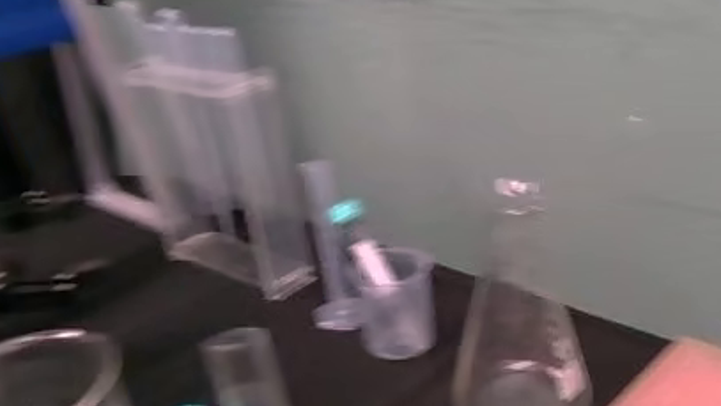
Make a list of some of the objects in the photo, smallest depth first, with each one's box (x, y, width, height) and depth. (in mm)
vial with teal cap: [329, 199, 68, 88]; 489 mm
small plastic cup: [358, 248, 78, 112]; 496 mm
clear test tube: [299, 160, 61, 172]; 574 mm
clear test tube rack: [117, 2, 198, 298]; 634 mm

